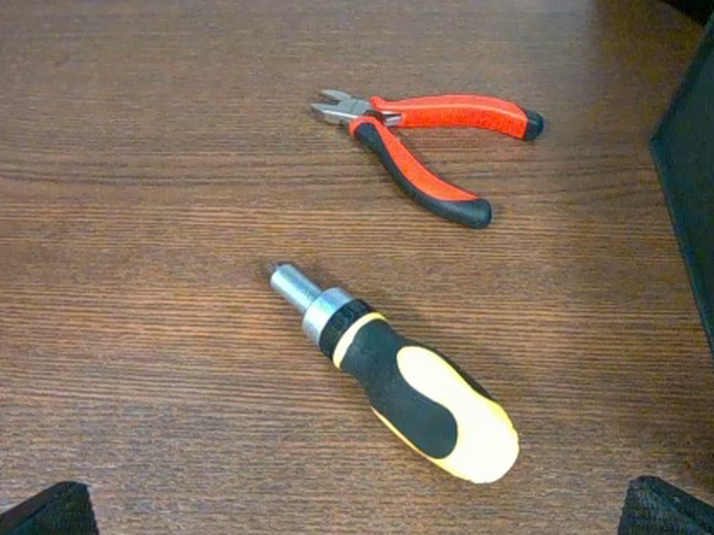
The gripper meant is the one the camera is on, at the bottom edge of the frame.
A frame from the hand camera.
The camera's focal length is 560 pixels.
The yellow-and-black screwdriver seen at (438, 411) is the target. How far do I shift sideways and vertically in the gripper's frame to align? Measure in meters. Shift 0.024 meters right and 0.031 meters down.
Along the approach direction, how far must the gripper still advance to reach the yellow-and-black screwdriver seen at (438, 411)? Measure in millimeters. About 70 millimeters.
